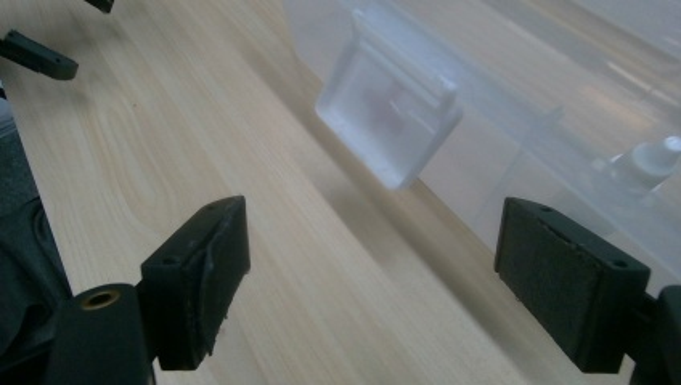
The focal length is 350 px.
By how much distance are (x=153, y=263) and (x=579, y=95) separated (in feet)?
0.941

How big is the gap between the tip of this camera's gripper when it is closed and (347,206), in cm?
10.9

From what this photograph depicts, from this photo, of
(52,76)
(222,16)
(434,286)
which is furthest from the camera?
(222,16)

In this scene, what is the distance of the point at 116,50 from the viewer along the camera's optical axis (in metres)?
0.305

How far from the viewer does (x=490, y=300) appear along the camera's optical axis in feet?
0.622

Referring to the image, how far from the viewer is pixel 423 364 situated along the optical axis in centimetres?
17.8

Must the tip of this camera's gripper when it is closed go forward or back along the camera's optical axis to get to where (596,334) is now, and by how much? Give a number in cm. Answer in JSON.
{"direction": "back", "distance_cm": 4.4}

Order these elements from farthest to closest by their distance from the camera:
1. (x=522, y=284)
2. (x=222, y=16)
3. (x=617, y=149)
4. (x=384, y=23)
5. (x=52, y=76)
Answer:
(x=222, y=16)
(x=52, y=76)
(x=617, y=149)
(x=384, y=23)
(x=522, y=284)

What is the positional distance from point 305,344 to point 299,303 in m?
0.021

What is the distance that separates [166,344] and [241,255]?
1.15 inches

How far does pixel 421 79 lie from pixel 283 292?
135 mm

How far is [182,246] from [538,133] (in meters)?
0.126

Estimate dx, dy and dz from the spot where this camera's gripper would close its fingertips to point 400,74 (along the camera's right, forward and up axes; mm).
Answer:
(18, 40, 58)

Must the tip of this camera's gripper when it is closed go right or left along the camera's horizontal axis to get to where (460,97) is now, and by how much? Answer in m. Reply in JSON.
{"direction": "right", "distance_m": 0.039}

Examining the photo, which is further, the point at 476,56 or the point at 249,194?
the point at 476,56

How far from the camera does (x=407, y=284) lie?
19.7 cm

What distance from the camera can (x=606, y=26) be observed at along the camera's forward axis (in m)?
0.275

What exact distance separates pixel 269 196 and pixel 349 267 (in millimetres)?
70

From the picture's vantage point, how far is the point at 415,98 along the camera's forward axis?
151mm

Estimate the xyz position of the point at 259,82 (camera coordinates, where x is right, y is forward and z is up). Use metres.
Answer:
(-0.063, 0.275, 0.086)

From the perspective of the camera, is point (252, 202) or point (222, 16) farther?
point (222, 16)

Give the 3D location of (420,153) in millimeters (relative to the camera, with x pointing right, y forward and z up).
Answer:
(36, 156, 17)

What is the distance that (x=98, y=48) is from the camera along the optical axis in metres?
0.307

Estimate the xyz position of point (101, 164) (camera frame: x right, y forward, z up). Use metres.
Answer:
(-0.172, 0.250, 0.020)

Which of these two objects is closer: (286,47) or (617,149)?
(617,149)

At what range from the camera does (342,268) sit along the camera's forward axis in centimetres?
20.4

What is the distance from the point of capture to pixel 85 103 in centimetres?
27.9
